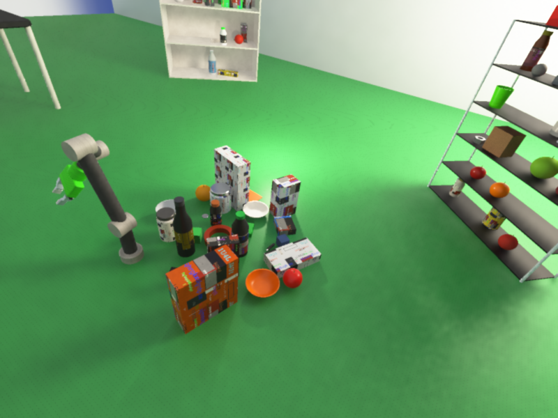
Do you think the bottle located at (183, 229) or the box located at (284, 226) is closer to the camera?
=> The bottle.
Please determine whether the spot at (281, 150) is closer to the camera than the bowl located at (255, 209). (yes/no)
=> No.
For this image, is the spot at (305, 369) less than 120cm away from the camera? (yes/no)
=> Yes.
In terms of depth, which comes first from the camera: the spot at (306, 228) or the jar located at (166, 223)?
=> The jar located at (166, 223).
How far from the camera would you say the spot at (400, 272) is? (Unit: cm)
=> 105.9cm.
